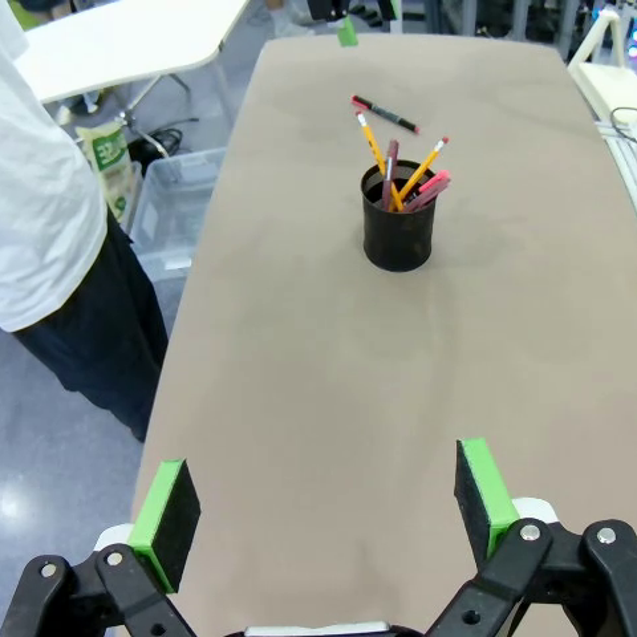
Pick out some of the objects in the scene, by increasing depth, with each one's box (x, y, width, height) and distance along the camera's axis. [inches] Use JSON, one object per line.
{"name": "pink pen", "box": [403, 179, 47, 33], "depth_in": 18.3}
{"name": "black pen cup", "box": [361, 159, 76, 113], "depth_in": 20.2}
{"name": "white folding table", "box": [16, 0, 231, 125], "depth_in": 39.2}
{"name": "green white bag", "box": [76, 121, 58, 102], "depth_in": 65.5}
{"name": "clear plastic bin", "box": [130, 149, 94, 132], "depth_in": 74.1}

